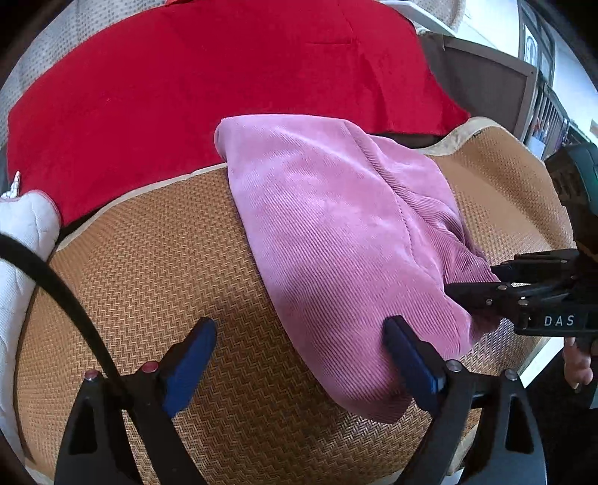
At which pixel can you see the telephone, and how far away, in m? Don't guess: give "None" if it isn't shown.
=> None
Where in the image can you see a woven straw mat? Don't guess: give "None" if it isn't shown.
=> (157, 269)
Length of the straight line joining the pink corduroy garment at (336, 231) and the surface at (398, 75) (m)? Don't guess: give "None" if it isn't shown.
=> 0.564 m.
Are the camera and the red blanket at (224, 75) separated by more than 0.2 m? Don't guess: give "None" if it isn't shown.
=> Yes.
